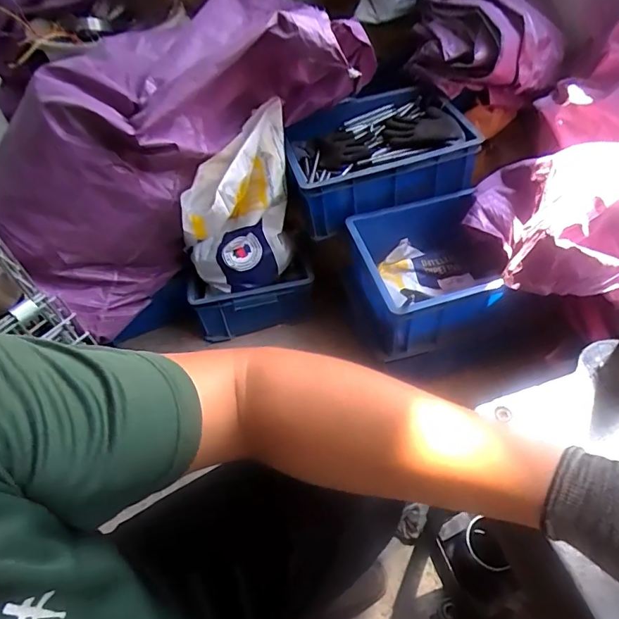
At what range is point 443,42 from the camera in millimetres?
1088

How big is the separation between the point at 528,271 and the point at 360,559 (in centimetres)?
52.8

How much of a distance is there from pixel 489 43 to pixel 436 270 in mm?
478

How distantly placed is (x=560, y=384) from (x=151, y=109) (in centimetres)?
78.6

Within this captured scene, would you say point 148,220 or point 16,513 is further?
point 148,220

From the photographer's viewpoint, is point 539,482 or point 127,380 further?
point 127,380

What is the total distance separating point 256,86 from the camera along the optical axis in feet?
3.272

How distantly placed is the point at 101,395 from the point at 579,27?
1227 mm

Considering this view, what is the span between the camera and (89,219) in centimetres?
91.3

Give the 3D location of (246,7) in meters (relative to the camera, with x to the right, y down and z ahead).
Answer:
(-0.114, -0.558, 0.910)

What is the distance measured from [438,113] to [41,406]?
1.033 metres

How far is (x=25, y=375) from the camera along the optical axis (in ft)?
0.830

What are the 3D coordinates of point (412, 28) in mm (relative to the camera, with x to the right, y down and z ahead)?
(266, -712, 1214)

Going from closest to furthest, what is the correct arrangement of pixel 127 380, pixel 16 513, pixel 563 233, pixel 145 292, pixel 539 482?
pixel 16 513 < pixel 539 482 < pixel 127 380 < pixel 563 233 < pixel 145 292

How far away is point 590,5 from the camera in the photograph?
3.160 feet

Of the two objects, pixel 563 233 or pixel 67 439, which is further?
pixel 563 233

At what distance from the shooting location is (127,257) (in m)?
0.972

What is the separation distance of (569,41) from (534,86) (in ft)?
0.497

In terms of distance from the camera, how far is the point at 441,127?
1.027 metres

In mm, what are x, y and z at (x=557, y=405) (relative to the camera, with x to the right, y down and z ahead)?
(285, 111, 503)

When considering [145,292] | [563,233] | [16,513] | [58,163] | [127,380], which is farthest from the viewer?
[145,292]

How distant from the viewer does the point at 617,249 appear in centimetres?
67.9

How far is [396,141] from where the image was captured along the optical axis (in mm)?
1081
